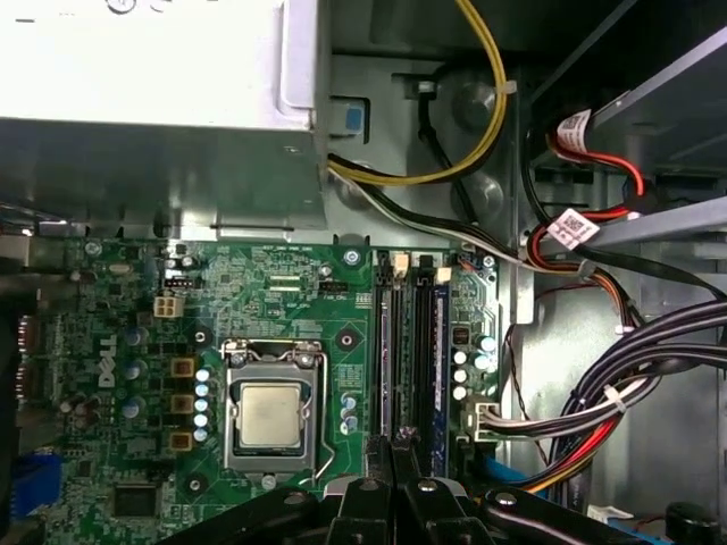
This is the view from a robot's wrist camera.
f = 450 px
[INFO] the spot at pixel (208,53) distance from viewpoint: 9.4 centimetres.
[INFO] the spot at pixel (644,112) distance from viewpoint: 16.9 centimetres.
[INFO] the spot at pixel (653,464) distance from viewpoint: 26.1 centimetres.
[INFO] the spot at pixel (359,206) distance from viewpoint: 24.7 centimetres.
